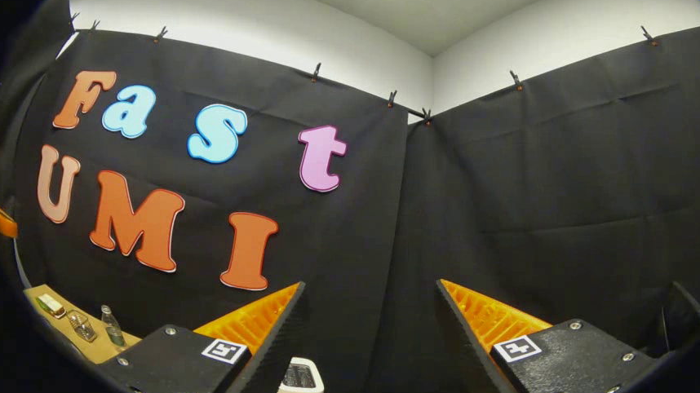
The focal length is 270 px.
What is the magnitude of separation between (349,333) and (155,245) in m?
0.700

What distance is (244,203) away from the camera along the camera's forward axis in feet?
2.314

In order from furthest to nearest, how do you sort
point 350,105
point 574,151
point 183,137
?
point 350,105 > point 183,137 > point 574,151

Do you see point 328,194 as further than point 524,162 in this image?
Yes

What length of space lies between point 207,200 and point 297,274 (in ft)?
1.200

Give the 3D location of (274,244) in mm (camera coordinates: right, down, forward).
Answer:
(-224, 164, 741)

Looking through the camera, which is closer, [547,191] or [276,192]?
[547,191]

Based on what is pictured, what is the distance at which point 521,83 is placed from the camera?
593 millimetres

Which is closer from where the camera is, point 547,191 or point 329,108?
point 547,191

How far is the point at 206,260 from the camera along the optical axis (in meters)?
0.664

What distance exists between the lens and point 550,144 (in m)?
0.486

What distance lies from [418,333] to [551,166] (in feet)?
2.208

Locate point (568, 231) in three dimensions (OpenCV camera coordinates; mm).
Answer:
(468, 104, 414)

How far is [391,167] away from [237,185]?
53.4 centimetres

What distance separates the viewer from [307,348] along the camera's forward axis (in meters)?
0.731

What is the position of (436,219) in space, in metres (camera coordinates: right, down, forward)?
(0.275, 0.089, 0.805)

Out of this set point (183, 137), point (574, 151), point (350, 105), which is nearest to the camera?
point (574, 151)

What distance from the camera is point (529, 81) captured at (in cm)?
56.1

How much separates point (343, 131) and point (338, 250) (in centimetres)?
45.2

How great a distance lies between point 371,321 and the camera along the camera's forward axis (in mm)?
832

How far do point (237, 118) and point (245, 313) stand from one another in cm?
75.3

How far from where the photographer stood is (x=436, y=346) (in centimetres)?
63.0

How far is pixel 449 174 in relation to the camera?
80.4 centimetres
